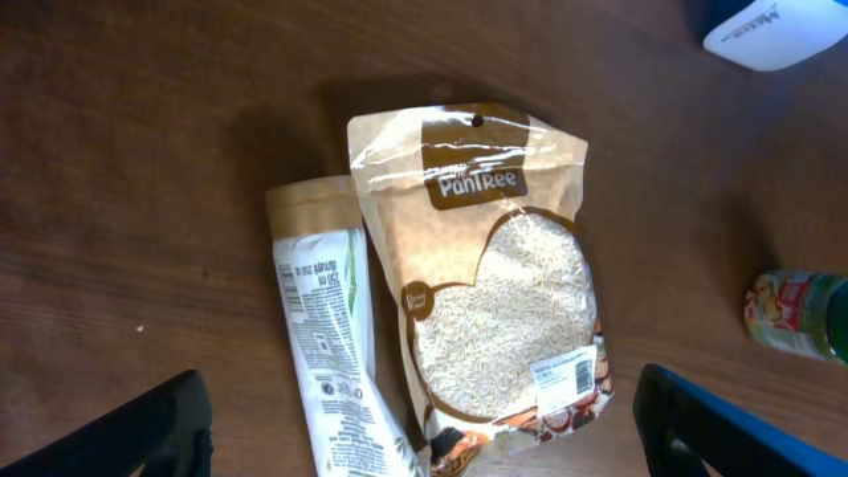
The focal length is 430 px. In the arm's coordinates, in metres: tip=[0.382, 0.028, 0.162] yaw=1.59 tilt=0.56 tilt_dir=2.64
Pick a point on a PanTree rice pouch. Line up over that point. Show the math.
PanTree rice pouch: pixel (467, 171)
Where the gripper would land: (349, 312)
Offset right in the picture ≈ 0.078 m
Offset up in the picture ≈ 0.081 m
Picture right, in the arm's axes = (cos(yaw), sin(yaw)) = (cos(1.59), sin(1.59)) = (-0.019, 1.000)
Picture up, in the arm's axes = (-sin(yaw), cos(yaw)) = (-1.000, -0.019)
Move = offset right · picture right + offset up · picture up = 0.078 · (-0.019, 1.000) + 0.081 · (-1.000, -0.019) = (-0.082, 0.076) m
New position = tip + move = (0.382, 0.028) + (-0.082, 0.076) = (0.300, 0.104) m
Distance to move = √((-0.082)² + 0.076²) = 0.112 m
Lined up already (within 0.02 m)? 0.112 ≥ 0.02, so no
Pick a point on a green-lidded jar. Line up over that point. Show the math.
Green-lidded jar: pixel (796, 300)
Where the gripper would land: (349, 312)
Offset right in the picture ≈ 0.342 m
Offset up in the picture ≈ -0.006 m, ignoring height (the point only appears above the landing spot because of the viewpoint)
Picture right, in the arm's axes = (cos(yaw), sin(yaw)) = (cos(1.59), sin(1.59)) = (-0.019, 1.000)
Picture up, in the arm's axes = (-sin(yaw), cos(yaw)) = (-1.000, -0.019)
Move = offset right · picture right + offset up · picture up = 0.342 · (-0.019, 1.000) + (-0.006) · (-1.000, -0.019) = (0.000, 0.342) m
New position = tip + move = (0.382, 0.028) + (0.000, 0.342) = (0.382, 0.370) m
Distance to move = √(0.000² + 0.342²) = 0.342 m
Lined up already (within 0.02 m)? 0.342 ≥ 0.02, so no
